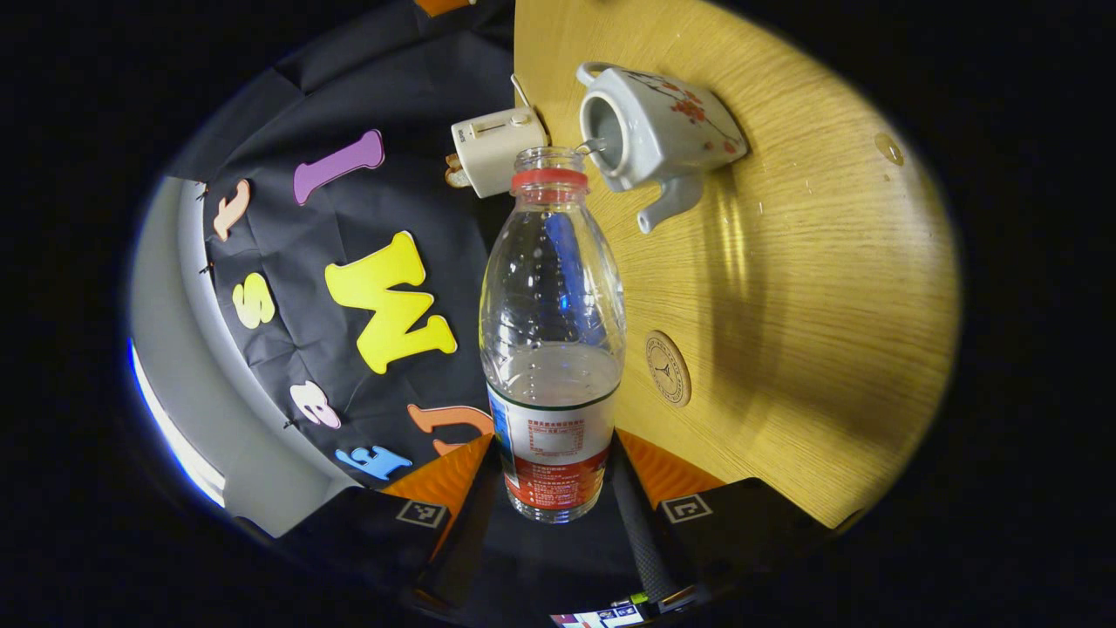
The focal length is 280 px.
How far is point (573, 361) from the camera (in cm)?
9.8
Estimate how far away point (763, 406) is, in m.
0.15
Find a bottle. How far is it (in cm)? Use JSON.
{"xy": [552, 293], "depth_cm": 9.4}
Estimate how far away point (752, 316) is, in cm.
14.9
